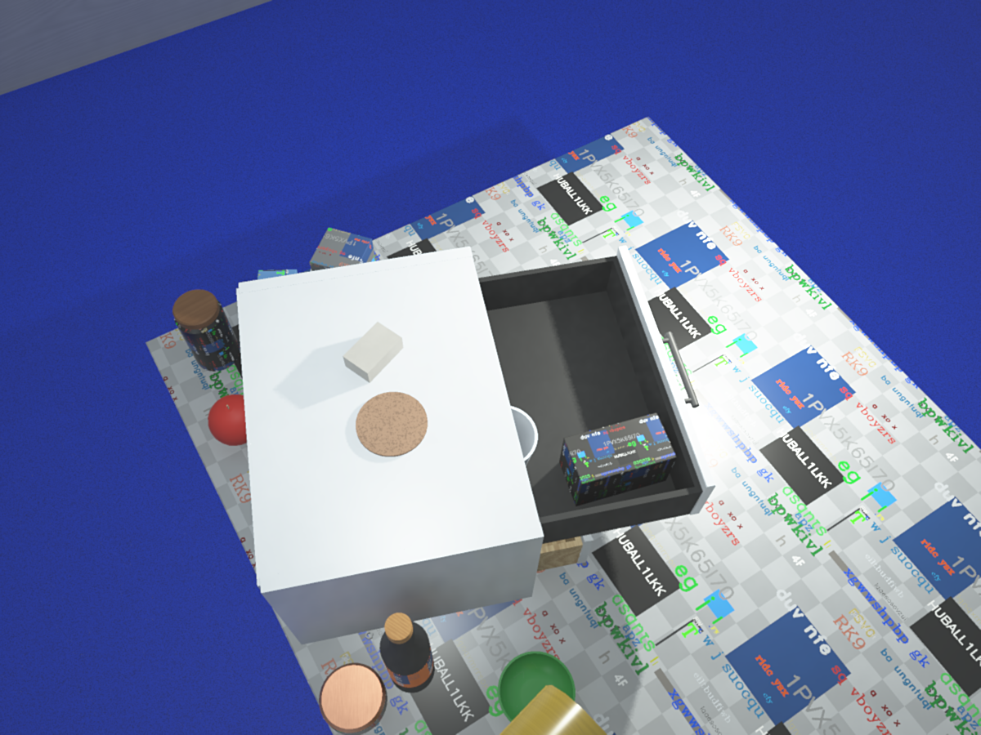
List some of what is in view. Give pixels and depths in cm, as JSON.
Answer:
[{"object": "can", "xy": [353, 699], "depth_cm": 107.2}, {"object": "bottle", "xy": [407, 653], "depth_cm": 96.9}]

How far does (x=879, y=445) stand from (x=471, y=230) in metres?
0.77

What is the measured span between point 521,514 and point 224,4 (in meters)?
2.82

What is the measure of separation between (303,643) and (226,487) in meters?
0.27

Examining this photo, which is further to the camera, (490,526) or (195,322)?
(195,322)

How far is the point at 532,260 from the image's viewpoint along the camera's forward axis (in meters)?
1.48

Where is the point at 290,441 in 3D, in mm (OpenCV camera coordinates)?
(-243, 90, 1023)

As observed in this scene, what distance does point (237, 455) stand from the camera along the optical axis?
1.28m

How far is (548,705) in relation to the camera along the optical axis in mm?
715

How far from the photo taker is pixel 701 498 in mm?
1051

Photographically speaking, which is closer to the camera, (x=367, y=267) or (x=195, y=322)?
(x=367, y=267)

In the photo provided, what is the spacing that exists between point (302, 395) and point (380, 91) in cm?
215.7

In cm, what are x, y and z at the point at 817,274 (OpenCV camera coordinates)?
(99.6, -28.3, 256.6)

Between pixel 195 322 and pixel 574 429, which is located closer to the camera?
pixel 574 429

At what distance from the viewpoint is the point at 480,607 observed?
1167mm

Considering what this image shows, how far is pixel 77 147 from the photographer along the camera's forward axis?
2803 millimetres

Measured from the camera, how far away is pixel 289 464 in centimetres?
100.8

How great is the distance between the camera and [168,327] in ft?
8.01
